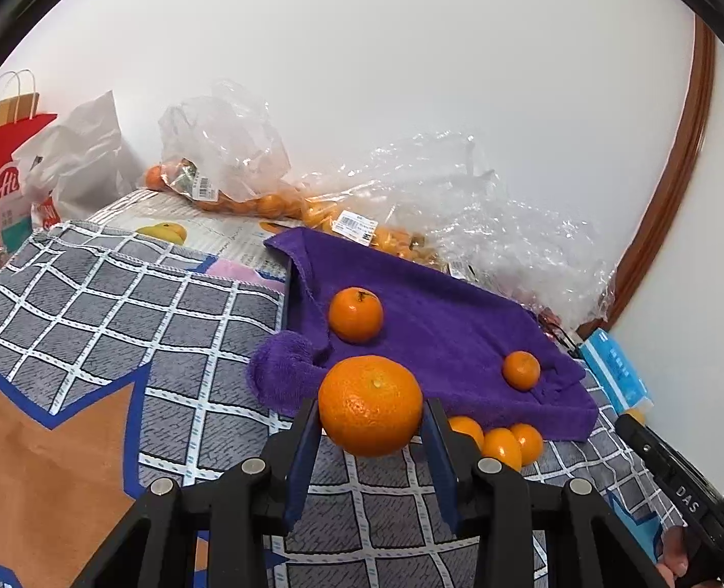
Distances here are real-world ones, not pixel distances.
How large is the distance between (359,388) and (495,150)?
0.52 m

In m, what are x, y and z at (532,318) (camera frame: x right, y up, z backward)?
(0.240, -0.030, -0.396)

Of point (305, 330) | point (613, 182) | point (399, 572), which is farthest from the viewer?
point (613, 182)

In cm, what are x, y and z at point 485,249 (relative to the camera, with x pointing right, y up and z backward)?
(17.9, 6.8, -43.0)

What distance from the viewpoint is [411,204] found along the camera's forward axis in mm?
446

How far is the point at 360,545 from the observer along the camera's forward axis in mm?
111

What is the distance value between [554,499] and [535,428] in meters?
0.20

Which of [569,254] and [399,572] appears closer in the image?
[399,572]

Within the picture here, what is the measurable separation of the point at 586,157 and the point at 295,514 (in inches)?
27.86

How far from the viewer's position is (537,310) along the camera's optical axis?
1.489 ft

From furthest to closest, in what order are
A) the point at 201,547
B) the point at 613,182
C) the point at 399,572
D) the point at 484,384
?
the point at 613,182
the point at 484,384
the point at 399,572
the point at 201,547

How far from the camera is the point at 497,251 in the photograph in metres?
0.43

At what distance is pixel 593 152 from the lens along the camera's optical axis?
1.520ft

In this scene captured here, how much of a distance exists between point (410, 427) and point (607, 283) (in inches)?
24.68

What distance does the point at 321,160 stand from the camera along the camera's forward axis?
46.1cm

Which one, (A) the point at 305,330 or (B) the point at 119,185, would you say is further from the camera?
(B) the point at 119,185

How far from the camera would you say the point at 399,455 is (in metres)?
0.17

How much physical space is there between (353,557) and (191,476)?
8.4 centimetres

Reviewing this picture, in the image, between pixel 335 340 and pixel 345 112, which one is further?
pixel 345 112

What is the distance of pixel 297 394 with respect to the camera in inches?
6.26

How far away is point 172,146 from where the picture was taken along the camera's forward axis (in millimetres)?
268

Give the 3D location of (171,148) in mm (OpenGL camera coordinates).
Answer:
(-208, 166, -271)

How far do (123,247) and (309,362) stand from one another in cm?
20.7
